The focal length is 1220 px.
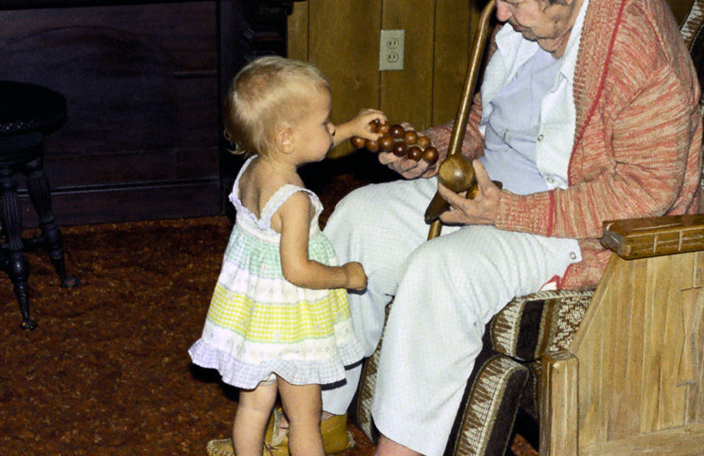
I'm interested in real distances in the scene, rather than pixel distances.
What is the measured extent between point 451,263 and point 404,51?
184cm

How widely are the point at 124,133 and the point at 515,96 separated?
1.47 m

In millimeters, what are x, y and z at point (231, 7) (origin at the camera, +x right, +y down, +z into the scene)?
(-315, -577, 3206)

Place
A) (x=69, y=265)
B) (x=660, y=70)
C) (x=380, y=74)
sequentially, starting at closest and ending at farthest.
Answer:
(x=660, y=70) → (x=69, y=265) → (x=380, y=74)

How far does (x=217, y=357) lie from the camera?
2.02 meters

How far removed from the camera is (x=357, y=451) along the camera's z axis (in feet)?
7.69

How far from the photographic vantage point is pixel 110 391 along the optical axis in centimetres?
255

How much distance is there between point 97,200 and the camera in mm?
3363

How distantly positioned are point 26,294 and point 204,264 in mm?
489

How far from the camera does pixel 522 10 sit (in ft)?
6.43

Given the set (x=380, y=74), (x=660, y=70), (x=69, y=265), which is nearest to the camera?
(x=660, y=70)

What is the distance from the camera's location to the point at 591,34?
1.95 meters

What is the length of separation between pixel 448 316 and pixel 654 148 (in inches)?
16.7

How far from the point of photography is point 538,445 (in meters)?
2.05

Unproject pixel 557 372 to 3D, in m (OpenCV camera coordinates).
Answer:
(0.33, 0.23, 1.94)

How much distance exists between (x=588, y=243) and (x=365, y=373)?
53 centimetres

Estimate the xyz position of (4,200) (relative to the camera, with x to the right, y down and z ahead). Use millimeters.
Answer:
(-792, -64, 2811)

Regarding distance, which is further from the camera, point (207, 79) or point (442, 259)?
point (207, 79)

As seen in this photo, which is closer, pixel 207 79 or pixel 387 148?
pixel 387 148

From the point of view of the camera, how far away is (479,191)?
201 cm

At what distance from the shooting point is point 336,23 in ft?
11.9

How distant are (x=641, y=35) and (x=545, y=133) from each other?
235mm

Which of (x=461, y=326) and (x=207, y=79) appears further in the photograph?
(x=207, y=79)
